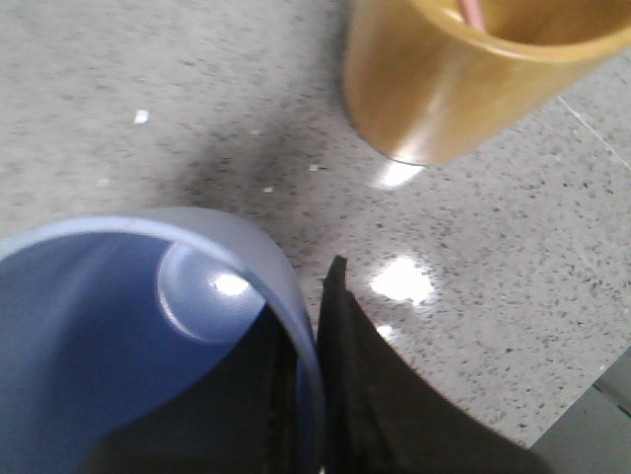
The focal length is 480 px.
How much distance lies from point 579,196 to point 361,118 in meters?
0.111

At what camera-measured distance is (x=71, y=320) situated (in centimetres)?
12.3

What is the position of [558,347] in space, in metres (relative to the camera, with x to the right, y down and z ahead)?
(0.112, 0.061, 0.225)

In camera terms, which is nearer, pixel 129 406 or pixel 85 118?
pixel 129 406

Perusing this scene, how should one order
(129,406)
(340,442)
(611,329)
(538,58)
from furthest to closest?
1. (611,329)
2. (129,406)
3. (538,58)
4. (340,442)

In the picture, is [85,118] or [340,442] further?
[85,118]

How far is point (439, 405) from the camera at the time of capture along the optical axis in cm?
6.9

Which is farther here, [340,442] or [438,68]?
[438,68]

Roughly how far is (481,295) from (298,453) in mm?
164

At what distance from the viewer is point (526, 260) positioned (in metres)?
0.229

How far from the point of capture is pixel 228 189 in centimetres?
23.2

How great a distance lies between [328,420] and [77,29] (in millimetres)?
234

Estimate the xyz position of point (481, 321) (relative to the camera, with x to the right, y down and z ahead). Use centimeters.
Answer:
(7.7, 5.0, 22.7)

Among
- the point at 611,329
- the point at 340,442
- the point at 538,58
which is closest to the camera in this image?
the point at 340,442

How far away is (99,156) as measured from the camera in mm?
234

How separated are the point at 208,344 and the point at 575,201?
0.585 feet

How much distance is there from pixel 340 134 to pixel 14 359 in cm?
16.5

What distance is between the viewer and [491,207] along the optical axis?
0.231 meters

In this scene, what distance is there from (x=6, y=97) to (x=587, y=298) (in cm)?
29.3

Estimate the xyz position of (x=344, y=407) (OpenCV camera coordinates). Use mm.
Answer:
(4, 28, 71)

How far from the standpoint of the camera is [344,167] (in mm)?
232

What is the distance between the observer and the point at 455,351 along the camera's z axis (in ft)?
0.741

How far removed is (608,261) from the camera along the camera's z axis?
8.98 inches
